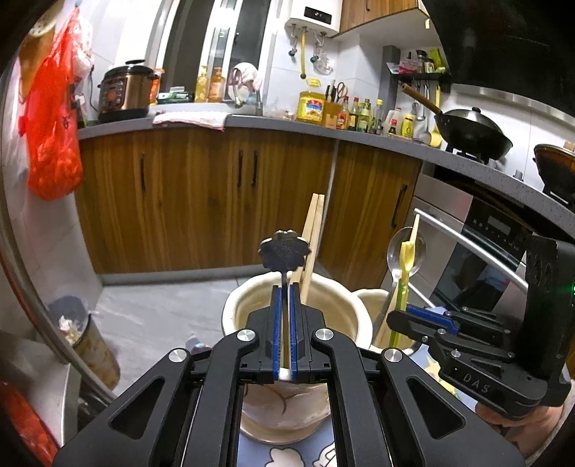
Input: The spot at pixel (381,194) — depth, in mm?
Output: 733 mm
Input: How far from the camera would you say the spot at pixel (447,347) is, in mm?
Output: 101 mm
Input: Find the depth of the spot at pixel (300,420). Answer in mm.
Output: 107 mm
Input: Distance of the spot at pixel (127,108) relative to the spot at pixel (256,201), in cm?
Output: 74.7 cm
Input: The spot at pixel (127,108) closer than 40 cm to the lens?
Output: no
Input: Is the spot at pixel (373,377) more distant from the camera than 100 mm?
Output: no
